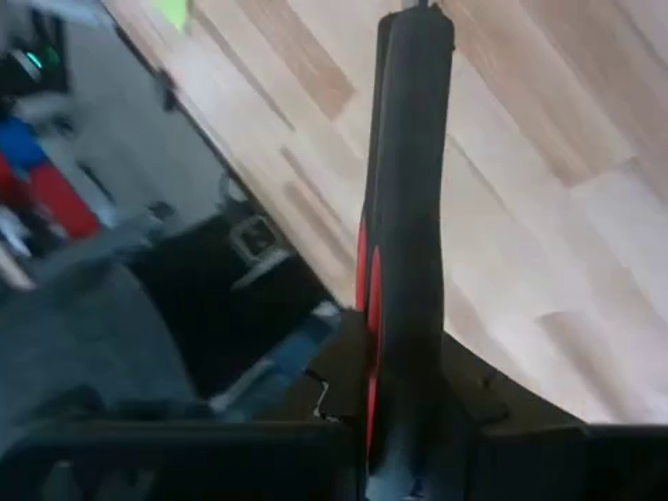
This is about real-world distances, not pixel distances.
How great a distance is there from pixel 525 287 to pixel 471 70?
6.58 inches

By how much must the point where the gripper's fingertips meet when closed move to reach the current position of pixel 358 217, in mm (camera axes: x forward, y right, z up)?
(328, 11, 51)

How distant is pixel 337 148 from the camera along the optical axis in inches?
15.90

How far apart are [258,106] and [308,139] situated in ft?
0.226

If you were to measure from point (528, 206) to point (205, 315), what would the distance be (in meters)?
0.389

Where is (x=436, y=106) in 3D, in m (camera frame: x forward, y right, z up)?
(0.077, 0.018, 0.025)

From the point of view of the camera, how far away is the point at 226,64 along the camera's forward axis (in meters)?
0.446

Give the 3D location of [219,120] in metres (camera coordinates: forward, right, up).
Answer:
(0.510, -0.129, 0.146)

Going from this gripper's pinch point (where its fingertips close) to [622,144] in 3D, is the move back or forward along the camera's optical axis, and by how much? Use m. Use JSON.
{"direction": "forward", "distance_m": 0.136}

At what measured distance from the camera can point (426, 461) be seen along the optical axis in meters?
0.078

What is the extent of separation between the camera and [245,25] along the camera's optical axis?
39.7 centimetres

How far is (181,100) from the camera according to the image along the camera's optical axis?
54.1cm

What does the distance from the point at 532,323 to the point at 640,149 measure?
0.165 metres

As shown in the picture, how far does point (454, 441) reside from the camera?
6.6cm

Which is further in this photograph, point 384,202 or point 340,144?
point 340,144

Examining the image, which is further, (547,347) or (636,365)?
(547,347)

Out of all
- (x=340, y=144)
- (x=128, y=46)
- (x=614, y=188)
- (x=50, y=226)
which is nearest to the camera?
(x=614, y=188)

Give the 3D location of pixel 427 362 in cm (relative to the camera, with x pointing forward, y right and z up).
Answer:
(7.6, 1.6, -1.9)

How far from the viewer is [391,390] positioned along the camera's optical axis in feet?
0.253

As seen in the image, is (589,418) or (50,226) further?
(50,226)

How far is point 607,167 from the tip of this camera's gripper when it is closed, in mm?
219

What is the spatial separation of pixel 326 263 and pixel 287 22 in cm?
25.6

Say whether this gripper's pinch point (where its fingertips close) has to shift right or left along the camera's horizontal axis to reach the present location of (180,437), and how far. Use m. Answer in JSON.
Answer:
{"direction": "left", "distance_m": 0.024}

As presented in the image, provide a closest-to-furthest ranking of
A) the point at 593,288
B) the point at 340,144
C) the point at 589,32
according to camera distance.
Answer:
the point at 589,32, the point at 593,288, the point at 340,144

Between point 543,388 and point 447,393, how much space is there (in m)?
0.378

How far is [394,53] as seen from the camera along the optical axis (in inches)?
3.06

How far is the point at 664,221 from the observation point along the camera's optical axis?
0.252 metres
